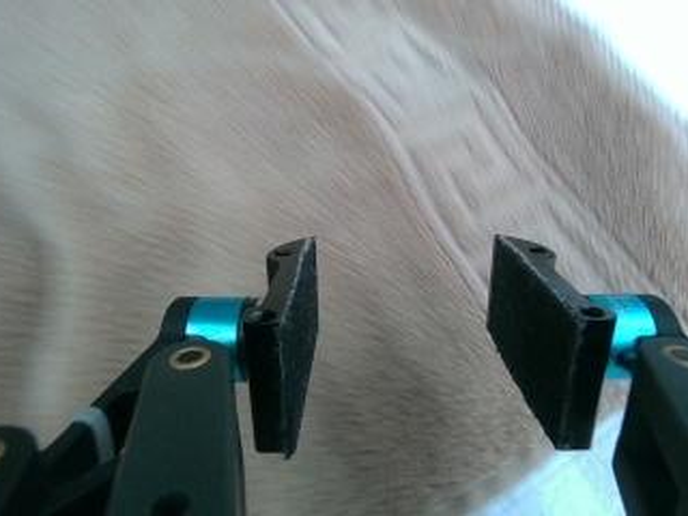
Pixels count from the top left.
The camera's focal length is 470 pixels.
Question: How far away from the viewer does the point at [656, 306] sit (centimetres)?
Answer: 8.1

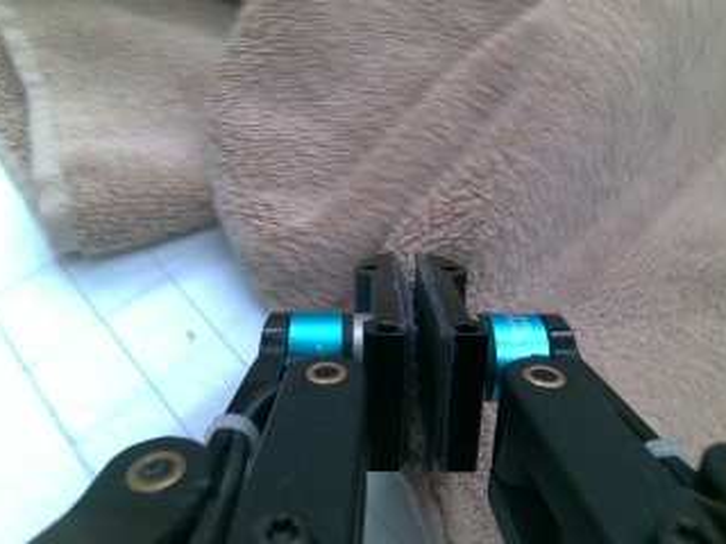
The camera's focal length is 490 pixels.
Question: How far away from the viewer does the point at [110, 107] sit (centimetres)?
Answer: 14.9

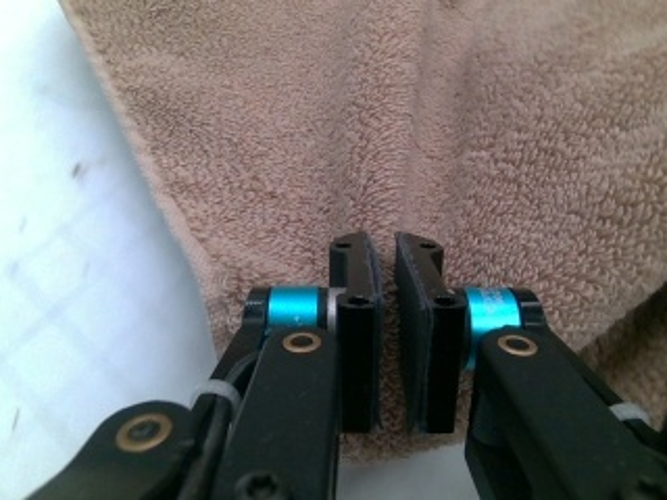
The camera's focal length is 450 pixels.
Question: How far away from the viewer does the point at [82, 159] sit (centimetres)?
Answer: 17.2

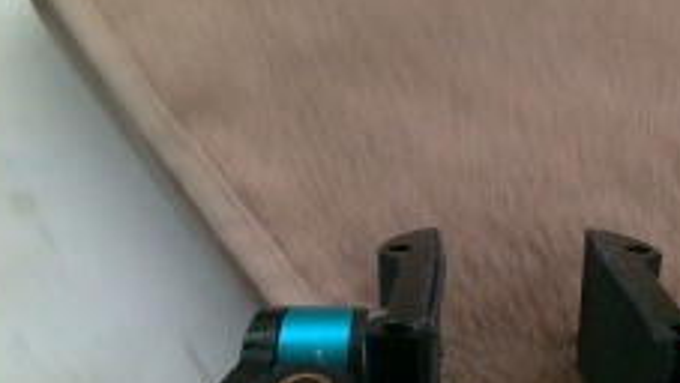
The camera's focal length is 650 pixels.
Question: How far away from the viewer does the point at [396, 213] sit (centimetres)?
Answer: 13.4

